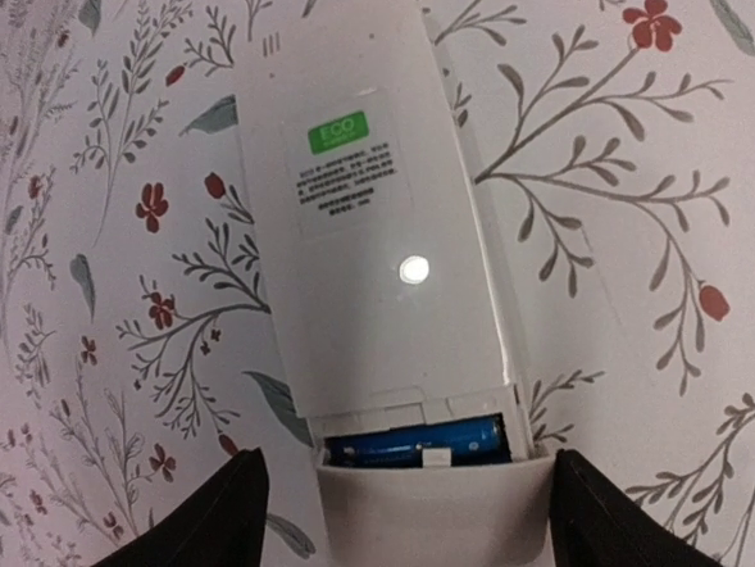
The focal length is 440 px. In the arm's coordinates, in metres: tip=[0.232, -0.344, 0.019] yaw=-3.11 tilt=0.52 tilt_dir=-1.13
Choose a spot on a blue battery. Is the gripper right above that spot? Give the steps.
Blue battery: at (477, 441)
Going straight down, the gripper lands at: (407, 478)
Gap right in the picture ≈ 0.015 m
Gap up in the picture ≈ 0.010 m
Picture right, in the arm's axes = (cos(yaw), sin(yaw)) = (cos(-3.11), sin(-3.11)) = (-1.000, -0.032)
Picture up, in the arm's axes = (-sin(yaw), cos(yaw)) = (0.032, -1.000)
Move = gap right × picture right + gap up × picture up = 0.015 × (-1.000, -0.032) + 0.010 × (0.032, -1.000) = (-0.015, -0.010) m
New position = tip + move = (0.232, -0.344) + (-0.015, -0.010) = (0.217, -0.354) m
Length of the move = √((-0.015)² + (-0.010)²) = 0.018 m
Lined up (within 0.02 m)? 0.018 < 0.02, so yes
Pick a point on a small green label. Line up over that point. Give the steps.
Small green label: at (346, 130)
Going straight down, the gripper lands at: (407, 478)
Gap right in the picture ≈ -0.015 m
Gap up in the picture ≈ 0.081 m
Picture right, in the arm's axes = (cos(yaw), sin(yaw)) = (cos(-3.11), sin(-3.11)) = (-1.000, -0.032)
Picture up, in the arm's axes = (-sin(yaw), cos(yaw)) = (0.032, -1.000)
Move = gap right × picture right + gap up × picture up = -0.015 × (-1.000, -0.032) + 0.081 × (0.032, -1.000) = (0.018, -0.081) m
New position = tip + move = (0.232, -0.344) + (0.018, -0.081) = (0.250, -0.425) m
Length of the move = √(0.018² + (-0.081)²) = 0.083 m
Lined up already (within 0.02 m)? 0.083 ≥ 0.02, so no
